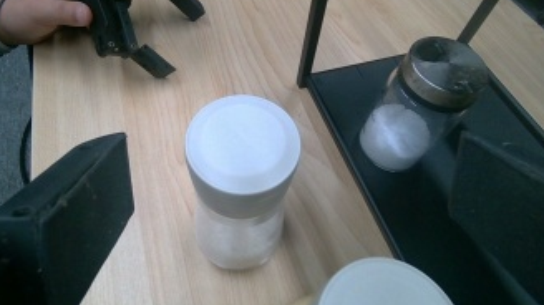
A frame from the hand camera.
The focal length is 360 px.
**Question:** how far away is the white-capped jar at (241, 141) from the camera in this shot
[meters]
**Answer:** Approximately 0.171 m

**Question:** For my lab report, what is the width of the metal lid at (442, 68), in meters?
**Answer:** Approximately 0.051 m

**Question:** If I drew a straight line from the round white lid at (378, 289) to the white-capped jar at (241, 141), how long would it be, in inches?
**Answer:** Approximately 3.3 in

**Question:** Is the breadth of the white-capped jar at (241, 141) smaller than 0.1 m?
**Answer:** Yes

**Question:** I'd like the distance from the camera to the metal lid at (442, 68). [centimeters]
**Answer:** Approximately 23.4 cm

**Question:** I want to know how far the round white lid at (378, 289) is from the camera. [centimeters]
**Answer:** Approximately 13.6 cm

